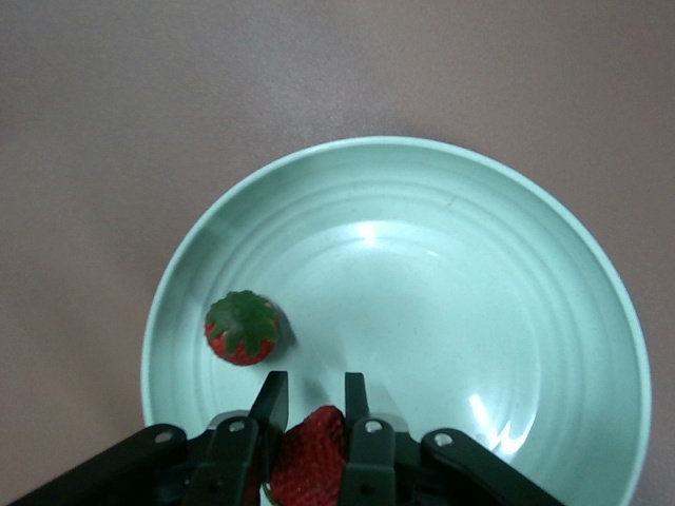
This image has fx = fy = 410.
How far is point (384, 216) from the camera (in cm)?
18.0
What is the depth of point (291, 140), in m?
0.192
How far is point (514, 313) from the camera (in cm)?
17.3
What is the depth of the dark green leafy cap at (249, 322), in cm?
16.8
